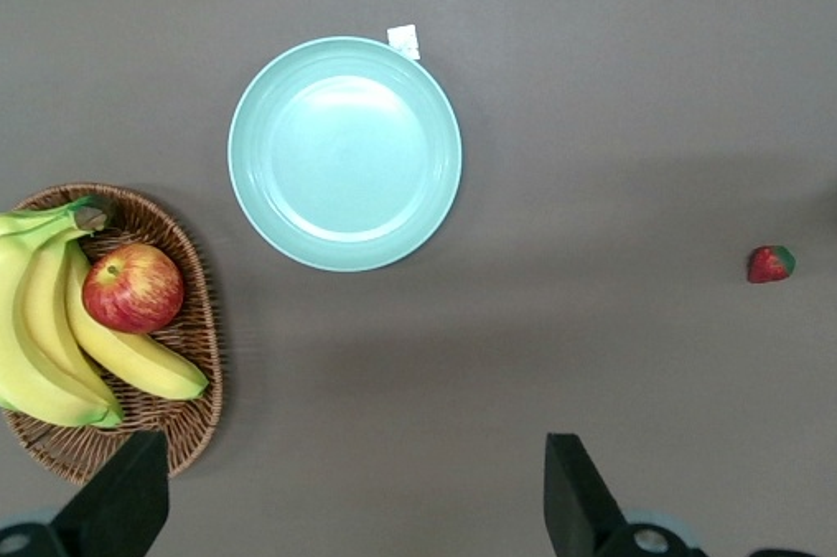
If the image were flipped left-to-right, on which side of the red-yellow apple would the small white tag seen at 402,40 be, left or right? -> Left.
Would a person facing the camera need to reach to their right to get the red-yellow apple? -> Yes.
